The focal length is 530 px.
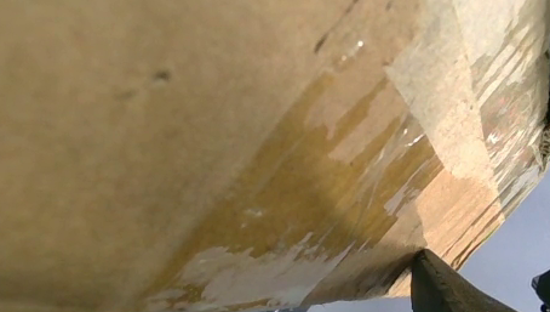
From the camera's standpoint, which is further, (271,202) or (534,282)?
(534,282)

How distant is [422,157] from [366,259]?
0.030 meters

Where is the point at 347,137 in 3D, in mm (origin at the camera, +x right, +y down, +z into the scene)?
(10, -3, 74)

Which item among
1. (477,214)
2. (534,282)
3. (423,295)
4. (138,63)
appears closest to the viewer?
(138,63)

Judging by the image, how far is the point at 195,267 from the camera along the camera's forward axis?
0.238 feet

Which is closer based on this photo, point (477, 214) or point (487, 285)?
point (477, 214)

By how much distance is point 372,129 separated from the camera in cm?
7.7

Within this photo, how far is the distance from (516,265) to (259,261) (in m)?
0.791

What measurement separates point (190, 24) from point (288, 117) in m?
0.019

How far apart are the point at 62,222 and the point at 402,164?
0.058 meters

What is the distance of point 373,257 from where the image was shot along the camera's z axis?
4.57 inches

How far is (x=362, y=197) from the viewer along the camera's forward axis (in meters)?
0.091

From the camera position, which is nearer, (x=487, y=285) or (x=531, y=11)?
(x=531, y=11)

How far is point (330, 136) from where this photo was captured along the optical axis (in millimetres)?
72

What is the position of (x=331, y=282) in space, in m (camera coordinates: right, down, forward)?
(0.012, 0.027, 0.109)

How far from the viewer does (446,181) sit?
0.113m

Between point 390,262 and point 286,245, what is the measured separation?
5.2cm

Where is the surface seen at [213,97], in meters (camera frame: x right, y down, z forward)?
(-0.006, -0.006, 0.055)

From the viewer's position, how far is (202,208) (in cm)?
6.4

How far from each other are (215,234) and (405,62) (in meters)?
0.035

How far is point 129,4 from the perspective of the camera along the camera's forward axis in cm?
4.4

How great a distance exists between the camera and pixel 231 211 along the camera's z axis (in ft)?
0.226

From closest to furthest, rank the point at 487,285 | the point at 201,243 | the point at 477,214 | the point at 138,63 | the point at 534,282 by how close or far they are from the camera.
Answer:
the point at 138,63, the point at 201,243, the point at 477,214, the point at 534,282, the point at 487,285
